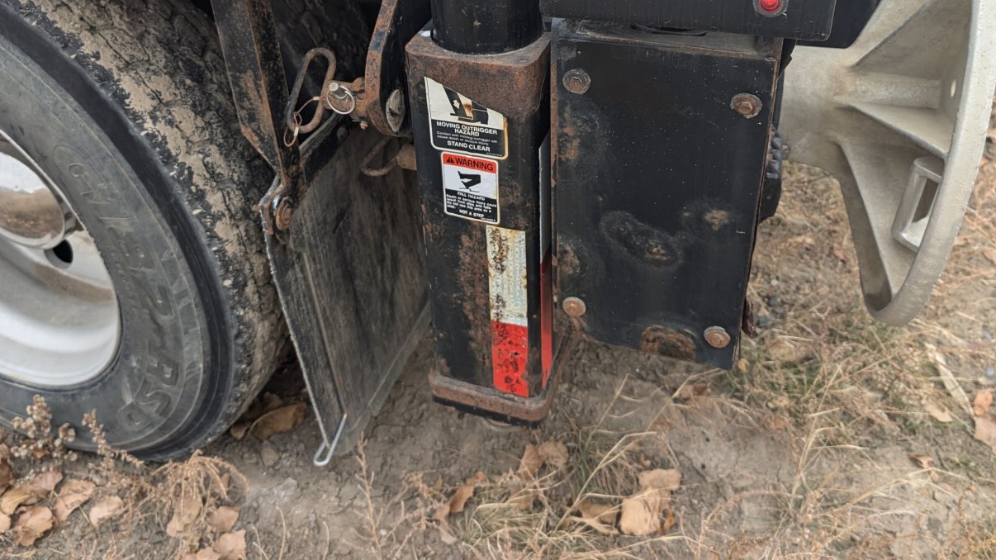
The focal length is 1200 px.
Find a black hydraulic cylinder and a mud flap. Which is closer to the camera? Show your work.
Black hydraulic cylinder: pixel (483, 112), depth: about 147.6 cm
Mud flap: pixel (351, 288), depth: about 182.8 cm
Depths: 147.6 < 182.8
Answer: black hydraulic cylinder
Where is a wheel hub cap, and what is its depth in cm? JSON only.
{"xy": [16, 200], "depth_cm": 181.4}
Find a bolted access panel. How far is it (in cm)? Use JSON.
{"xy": [660, 182], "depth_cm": 142.7}
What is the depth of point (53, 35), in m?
1.518
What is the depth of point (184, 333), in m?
1.682
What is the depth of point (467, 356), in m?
1.739
